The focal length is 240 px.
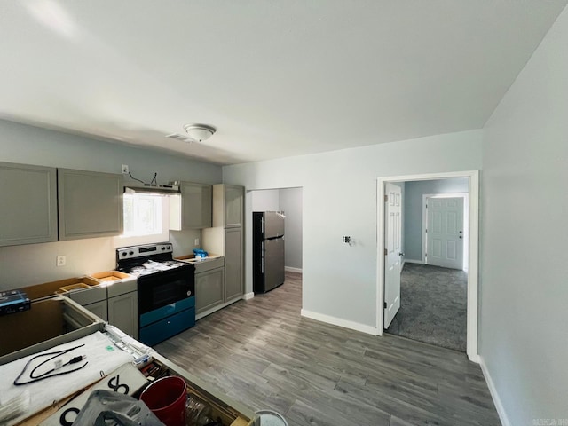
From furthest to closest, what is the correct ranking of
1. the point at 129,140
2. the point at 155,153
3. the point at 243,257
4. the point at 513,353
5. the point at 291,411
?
the point at 243,257
the point at 155,153
the point at 129,140
the point at 291,411
the point at 513,353

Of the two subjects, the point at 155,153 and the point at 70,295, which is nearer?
the point at 70,295

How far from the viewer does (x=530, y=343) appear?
4.41ft

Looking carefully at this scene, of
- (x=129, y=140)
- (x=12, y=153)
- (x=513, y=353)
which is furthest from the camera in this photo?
(x=129, y=140)

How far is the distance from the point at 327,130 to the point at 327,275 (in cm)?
199

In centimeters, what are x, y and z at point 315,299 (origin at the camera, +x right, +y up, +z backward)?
(47, -128, -357)

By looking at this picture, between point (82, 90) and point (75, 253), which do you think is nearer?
point (82, 90)

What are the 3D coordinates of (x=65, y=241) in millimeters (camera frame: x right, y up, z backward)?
(-2384, -314, -2625)

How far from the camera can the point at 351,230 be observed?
10.6 feet

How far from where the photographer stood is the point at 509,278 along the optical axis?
5.51ft

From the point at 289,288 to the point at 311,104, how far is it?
3.93m

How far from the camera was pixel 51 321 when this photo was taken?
1.97 m

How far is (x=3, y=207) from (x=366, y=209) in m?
3.60

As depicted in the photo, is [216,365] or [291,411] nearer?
[291,411]

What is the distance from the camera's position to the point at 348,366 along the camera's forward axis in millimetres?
2477

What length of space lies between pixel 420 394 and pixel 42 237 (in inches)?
145

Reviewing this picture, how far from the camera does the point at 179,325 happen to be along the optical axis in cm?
314

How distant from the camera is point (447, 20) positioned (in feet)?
3.50

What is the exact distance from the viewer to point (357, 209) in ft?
10.5

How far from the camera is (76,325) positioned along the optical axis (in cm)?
184

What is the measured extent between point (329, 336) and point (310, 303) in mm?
619

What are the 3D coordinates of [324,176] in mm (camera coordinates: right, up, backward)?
(578, 527, -3445)

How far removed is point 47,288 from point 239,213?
8.22ft
